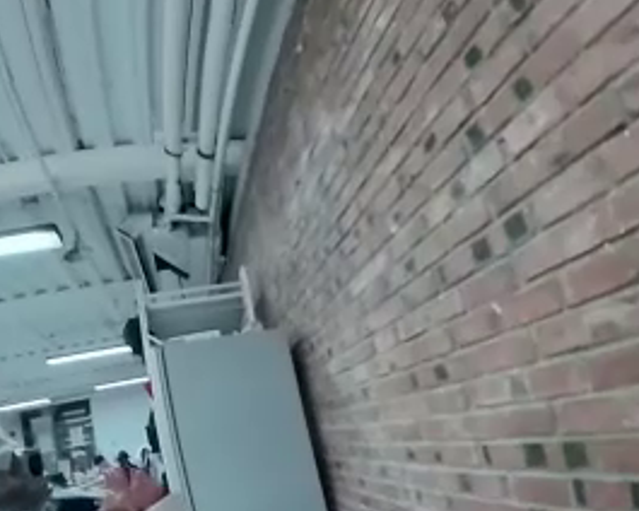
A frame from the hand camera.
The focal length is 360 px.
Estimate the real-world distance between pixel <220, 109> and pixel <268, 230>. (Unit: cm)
60.3 cm
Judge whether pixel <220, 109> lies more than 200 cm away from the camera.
No
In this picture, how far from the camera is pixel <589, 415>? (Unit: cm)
39.1 cm
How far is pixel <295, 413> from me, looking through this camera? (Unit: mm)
1306 mm
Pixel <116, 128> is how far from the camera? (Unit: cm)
206.7 cm
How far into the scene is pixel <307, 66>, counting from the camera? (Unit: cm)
126.4 cm
